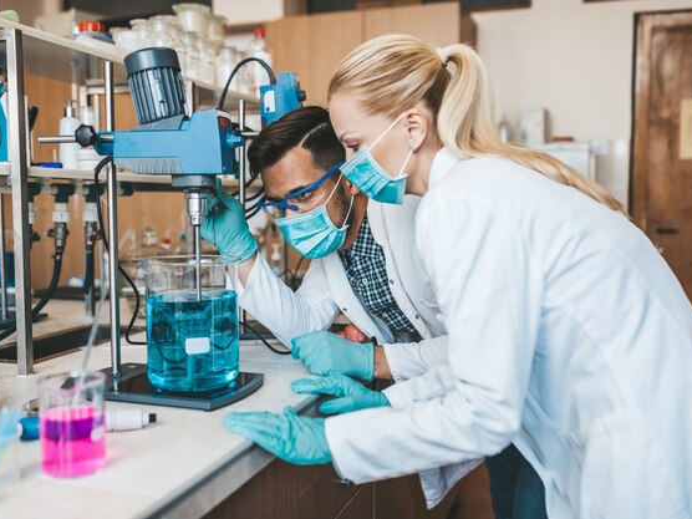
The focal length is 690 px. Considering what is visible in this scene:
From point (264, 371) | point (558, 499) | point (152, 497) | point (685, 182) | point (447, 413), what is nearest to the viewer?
point (152, 497)

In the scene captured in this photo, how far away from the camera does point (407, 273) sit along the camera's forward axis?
58.5 inches

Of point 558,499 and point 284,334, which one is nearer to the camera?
point 558,499

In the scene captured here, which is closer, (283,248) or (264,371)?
(264,371)

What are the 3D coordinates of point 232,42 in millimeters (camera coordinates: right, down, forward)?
(-754, -1434, 4574)

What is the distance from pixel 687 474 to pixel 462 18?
339cm

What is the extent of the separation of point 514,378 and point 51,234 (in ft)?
4.20

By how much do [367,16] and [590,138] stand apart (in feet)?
4.93

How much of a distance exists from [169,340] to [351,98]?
19.2 inches

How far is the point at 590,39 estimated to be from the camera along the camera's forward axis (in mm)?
4094

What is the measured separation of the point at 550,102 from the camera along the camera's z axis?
416 centimetres

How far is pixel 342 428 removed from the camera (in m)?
0.95

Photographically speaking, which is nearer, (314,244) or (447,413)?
(447,413)

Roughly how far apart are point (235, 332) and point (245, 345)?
1.43ft

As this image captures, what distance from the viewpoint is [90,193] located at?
177cm

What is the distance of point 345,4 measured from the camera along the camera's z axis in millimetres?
4512

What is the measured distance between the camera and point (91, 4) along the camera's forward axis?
190 inches

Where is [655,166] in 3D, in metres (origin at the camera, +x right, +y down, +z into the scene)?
(1.82, -0.55, 4.08)

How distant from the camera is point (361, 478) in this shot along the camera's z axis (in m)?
0.96

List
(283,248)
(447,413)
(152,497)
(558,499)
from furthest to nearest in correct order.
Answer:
(283,248)
(558,499)
(447,413)
(152,497)

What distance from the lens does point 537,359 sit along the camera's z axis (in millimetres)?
1028

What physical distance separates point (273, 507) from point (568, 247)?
59cm

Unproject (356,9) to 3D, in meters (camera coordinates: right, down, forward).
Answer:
(0.07, -1.59, 4.38)
